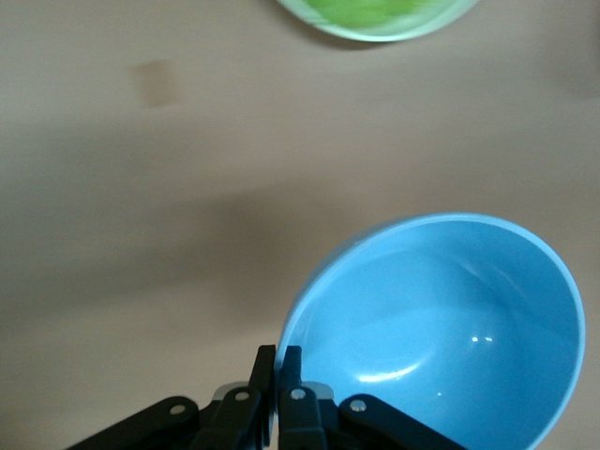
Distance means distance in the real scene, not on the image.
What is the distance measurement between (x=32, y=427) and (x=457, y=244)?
1.360 feet

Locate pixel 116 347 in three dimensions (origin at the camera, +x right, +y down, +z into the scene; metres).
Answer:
(-0.170, 0.108, 0.329)

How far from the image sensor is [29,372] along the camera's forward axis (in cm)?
32.1

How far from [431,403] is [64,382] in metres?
0.327

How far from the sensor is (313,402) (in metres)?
0.113

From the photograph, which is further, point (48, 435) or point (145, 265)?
point (48, 435)

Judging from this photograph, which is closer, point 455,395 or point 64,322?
point 455,395

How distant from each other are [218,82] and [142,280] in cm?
17.5

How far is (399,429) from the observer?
9.8 centimetres

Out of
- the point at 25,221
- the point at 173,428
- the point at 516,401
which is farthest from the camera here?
the point at 25,221

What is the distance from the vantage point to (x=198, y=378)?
358 millimetres

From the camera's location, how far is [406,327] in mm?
183

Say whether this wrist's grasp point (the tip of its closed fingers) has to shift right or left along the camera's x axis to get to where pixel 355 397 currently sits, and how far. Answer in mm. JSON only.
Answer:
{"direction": "right", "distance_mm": 27}

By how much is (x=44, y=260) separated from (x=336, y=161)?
0.817 feet

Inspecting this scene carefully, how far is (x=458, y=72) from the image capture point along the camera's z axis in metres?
0.298

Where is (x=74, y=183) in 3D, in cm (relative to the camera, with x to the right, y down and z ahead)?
(-17.3, -3.5, 27.3)

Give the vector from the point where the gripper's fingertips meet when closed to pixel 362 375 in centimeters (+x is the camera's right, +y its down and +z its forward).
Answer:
(4.1, 1.2, 2.0)

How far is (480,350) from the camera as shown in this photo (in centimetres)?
17.6

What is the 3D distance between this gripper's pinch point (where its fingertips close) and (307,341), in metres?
0.018

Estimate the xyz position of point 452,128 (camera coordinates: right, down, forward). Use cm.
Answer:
(13.0, -8.7, 31.4)

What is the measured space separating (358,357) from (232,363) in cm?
21.1

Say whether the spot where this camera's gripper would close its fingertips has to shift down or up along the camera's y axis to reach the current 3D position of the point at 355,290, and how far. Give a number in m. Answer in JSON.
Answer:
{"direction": "up", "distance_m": 0.032}

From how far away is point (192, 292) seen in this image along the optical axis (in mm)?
323

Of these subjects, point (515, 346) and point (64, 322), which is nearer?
point (515, 346)

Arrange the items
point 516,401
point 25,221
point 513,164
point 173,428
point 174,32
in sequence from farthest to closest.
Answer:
1. point 513,164
2. point 25,221
3. point 174,32
4. point 516,401
5. point 173,428

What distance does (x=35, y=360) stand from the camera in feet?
1.045

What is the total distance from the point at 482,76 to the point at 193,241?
0.280 m
